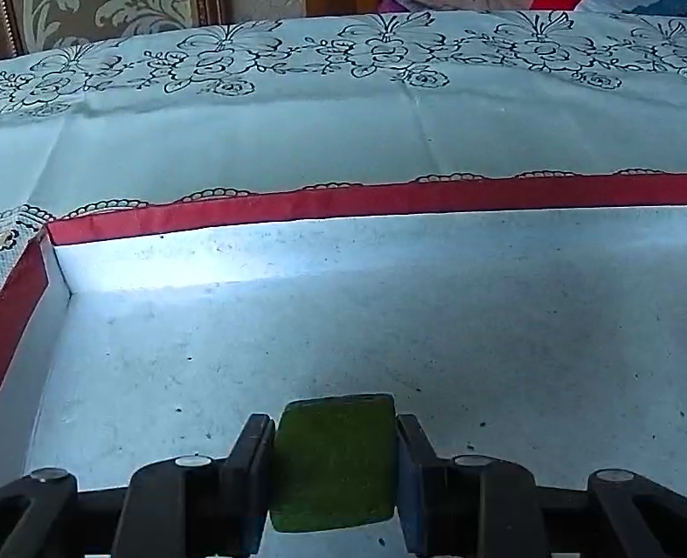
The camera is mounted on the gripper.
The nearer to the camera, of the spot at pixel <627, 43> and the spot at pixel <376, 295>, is the spot at pixel <376, 295>.
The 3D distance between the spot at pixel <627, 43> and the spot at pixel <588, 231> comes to 303 millimetres.
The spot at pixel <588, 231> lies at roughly 252 millimetres from the camera.
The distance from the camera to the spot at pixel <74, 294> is 243 millimetres.
